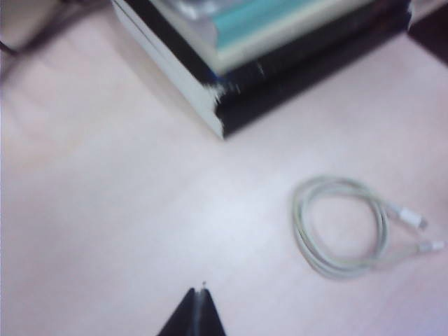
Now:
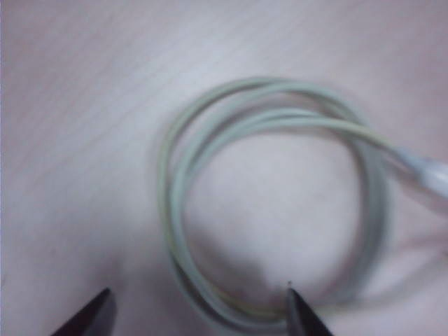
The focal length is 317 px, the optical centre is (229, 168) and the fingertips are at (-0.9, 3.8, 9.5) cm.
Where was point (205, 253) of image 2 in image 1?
[315, 232]
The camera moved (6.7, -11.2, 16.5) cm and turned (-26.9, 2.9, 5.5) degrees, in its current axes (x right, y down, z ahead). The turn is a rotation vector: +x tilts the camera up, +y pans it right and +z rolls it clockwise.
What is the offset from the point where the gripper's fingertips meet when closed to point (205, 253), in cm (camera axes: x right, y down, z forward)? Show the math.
Match in image 1: (315, 232)
Lens distortion: small
Corrected for the turn = (315, 232) rotated by (26.9, -2.9, -5.5) degrees = (298, 72)
Parallax in y = 72 - 253 = -181 px
Pixels from centre = 72 - 168 = -96 px
Depth = (focal length * move down - pixels from centre * move ahead) / parallax = (317 * (-11.2) - (-96) * 16.5) / (-181) = (-3550.4 - (-1584)) / (-181) = -1966.4 / (-181) = 10.9 cm
Right of the camera = (x - centre x) * depth / focal length = (205 - 229) * 10.9 / 317 = -0.8 cm
Down from the camera = (y - centre y) * depth / focal length = (253 - 168) * 10.9 / 317 = 2.9 cm
Offset = (right, down, depth) - fingertips = (-0.8, 2.9, 10.9) - (-0.9, 3.8, 9.5) = (0.1, -0.9, 1.4) cm
Between the fingers? no
